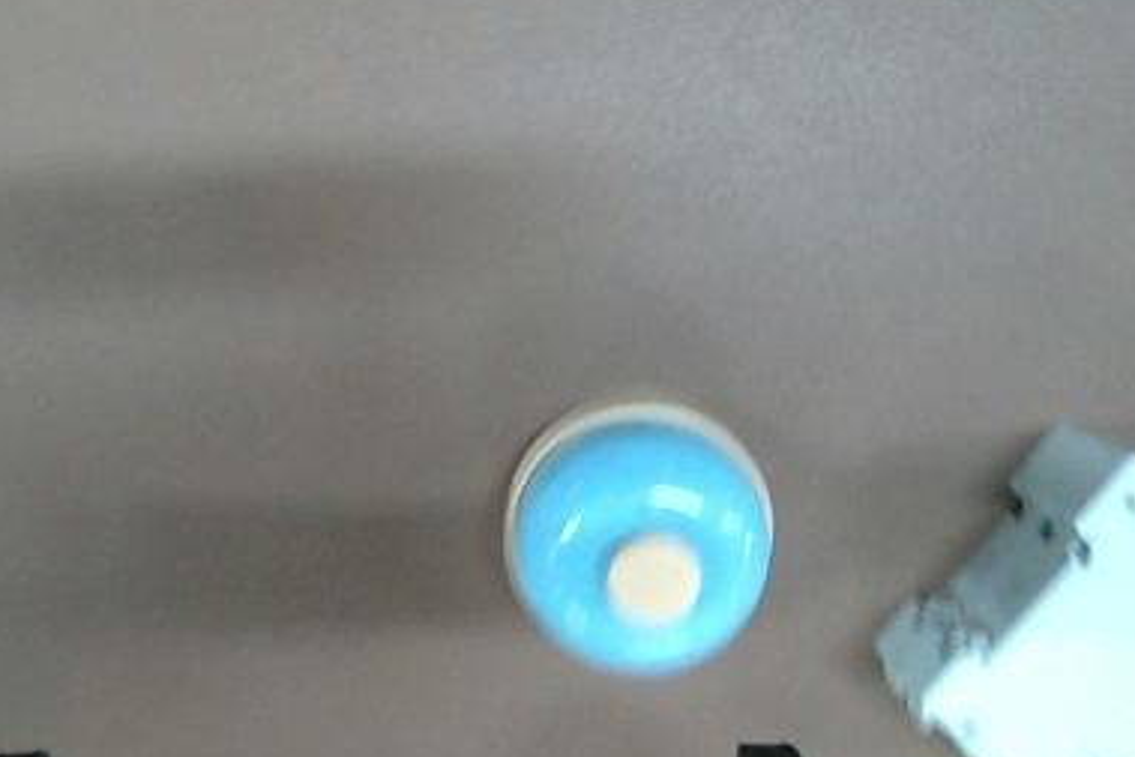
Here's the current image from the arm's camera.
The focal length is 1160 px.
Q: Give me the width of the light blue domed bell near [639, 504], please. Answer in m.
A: 0.061 metres
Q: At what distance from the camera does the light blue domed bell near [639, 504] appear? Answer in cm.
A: 25.6 centimetres
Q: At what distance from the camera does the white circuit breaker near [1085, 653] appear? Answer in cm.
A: 25.6 centimetres
